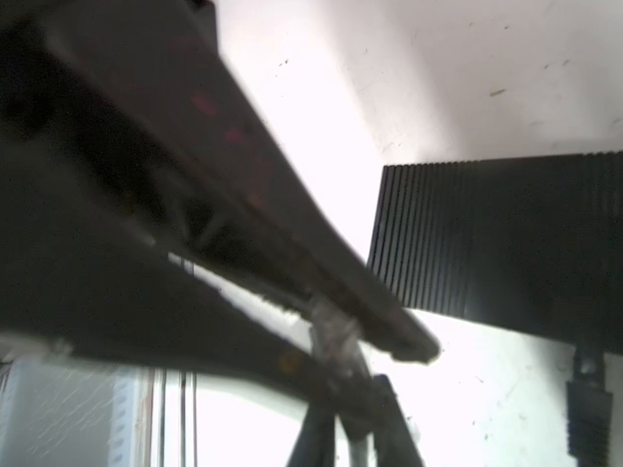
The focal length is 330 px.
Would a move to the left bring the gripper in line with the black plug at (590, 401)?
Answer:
no
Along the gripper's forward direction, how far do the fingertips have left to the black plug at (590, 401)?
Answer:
0.9 centimeters forward.
